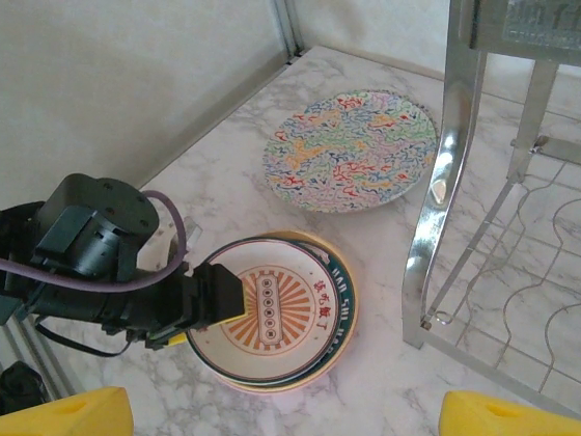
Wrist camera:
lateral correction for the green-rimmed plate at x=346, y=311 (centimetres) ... right: 6.5
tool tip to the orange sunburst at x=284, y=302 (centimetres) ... 38.8
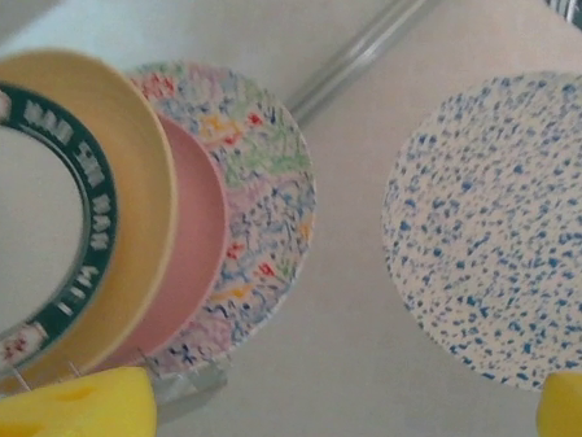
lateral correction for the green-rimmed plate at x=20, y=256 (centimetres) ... left: 18.0
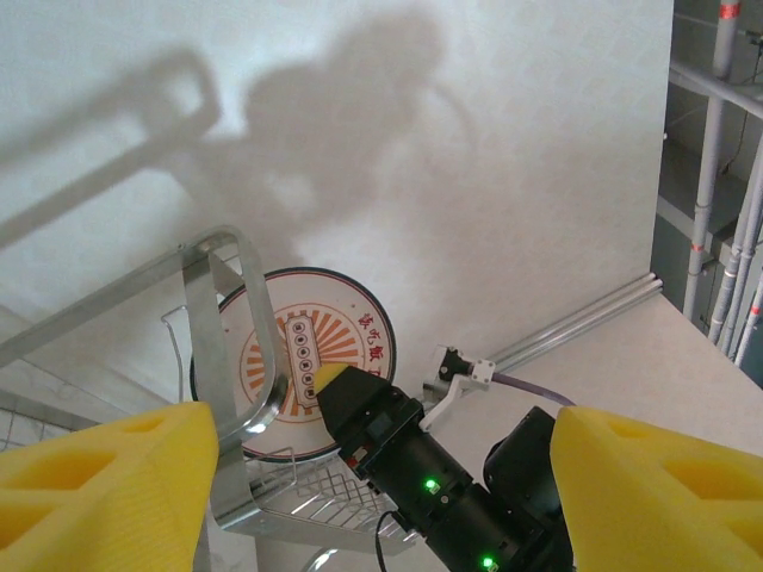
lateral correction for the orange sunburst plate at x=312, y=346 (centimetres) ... left: 6.6
